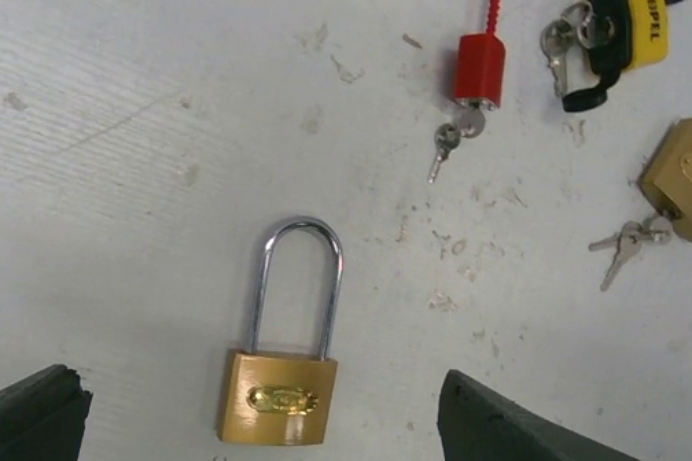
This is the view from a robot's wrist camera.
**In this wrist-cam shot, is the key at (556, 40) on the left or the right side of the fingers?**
Right.

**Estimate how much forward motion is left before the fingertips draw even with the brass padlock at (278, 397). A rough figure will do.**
7 cm.

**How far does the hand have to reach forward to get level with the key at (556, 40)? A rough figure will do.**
25 cm.

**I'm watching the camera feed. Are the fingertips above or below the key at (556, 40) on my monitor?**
Below.

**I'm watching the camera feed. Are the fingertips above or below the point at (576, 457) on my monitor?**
Above.

